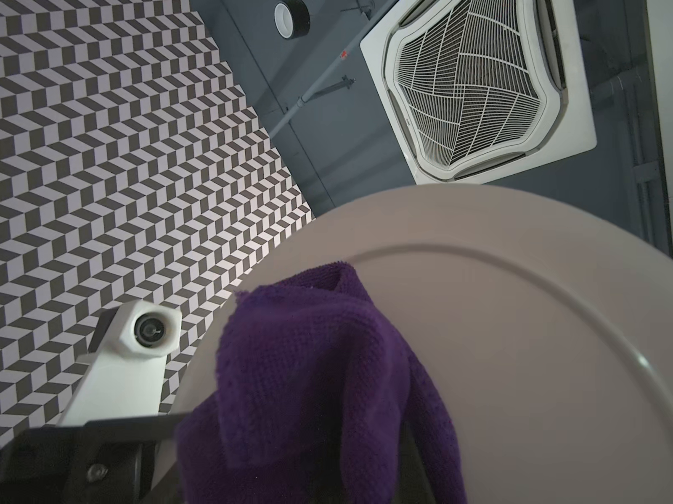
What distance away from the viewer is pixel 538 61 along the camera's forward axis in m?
0.831

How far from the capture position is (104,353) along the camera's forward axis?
0.178 meters

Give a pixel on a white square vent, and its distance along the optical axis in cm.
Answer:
[479,88], 93.8 cm

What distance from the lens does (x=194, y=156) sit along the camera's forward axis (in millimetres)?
566

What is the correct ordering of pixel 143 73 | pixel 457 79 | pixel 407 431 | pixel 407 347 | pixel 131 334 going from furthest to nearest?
pixel 457 79, pixel 143 73, pixel 131 334, pixel 407 347, pixel 407 431

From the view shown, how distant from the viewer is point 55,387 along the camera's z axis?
42.8 cm

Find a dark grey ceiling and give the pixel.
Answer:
(316,110)

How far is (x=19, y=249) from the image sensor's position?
416 millimetres

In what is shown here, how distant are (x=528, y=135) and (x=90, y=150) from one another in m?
1.149

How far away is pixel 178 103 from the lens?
1.814 feet

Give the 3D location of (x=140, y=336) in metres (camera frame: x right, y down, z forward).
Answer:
(-0.132, 0.054, 0.189)

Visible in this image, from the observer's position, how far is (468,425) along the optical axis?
4.01 inches

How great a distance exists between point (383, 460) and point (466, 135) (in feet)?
3.758

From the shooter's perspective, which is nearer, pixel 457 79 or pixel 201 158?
pixel 201 158

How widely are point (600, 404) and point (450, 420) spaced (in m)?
0.044

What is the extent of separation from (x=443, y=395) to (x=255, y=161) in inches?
24.63

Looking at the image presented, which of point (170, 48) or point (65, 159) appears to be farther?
point (170, 48)

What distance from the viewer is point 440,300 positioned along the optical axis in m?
0.118

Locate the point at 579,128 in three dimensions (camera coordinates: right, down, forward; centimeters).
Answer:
(73.0, -34.8, 85.5)
